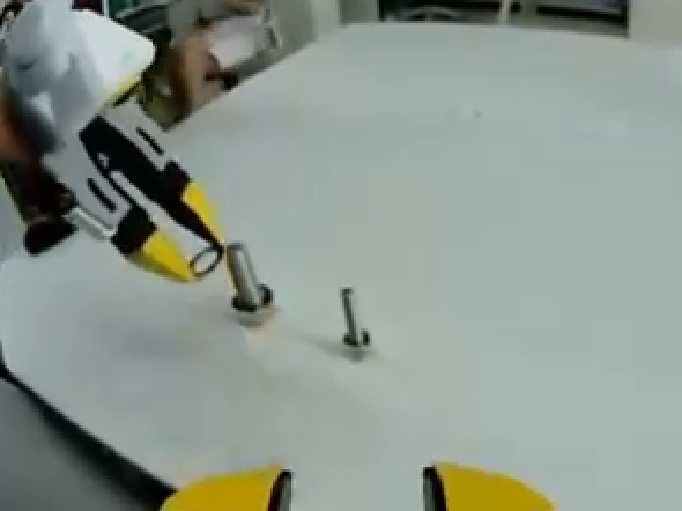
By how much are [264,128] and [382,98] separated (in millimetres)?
192

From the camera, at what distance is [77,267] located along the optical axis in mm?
503

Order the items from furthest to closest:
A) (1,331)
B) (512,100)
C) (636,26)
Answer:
1. (636,26)
2. (512,100)
3. (1,331)

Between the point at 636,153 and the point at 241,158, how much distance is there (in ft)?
1.701

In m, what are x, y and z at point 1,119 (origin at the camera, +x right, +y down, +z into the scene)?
(-0.204, -0.082, 0.234)

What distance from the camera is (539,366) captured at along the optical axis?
0.315 meters

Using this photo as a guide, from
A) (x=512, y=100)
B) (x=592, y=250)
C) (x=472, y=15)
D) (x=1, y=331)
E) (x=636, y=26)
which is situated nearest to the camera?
(x=592, y=250)

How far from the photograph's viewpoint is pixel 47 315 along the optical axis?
0.442 metres

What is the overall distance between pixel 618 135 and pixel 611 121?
1.92 inches

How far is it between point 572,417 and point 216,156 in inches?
22.32

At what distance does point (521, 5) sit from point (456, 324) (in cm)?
543.2

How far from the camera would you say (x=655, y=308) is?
33.2 cm

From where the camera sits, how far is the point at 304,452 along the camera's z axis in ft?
0.962

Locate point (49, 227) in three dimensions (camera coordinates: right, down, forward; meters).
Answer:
(-0.375, -0.035, 0.550)

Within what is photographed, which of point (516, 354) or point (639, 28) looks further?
point (639, 28)

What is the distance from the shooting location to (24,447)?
0.962ft

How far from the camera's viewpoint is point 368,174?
556 millimetres

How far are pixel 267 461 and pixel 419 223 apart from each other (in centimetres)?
27.1

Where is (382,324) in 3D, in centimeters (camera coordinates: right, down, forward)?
(3.2, 5.3, 37.2)

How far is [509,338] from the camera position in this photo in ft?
1.114

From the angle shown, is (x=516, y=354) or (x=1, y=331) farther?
(x=1, y=331)

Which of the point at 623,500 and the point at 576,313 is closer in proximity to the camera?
the point at 623,500

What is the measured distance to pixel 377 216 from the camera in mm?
488
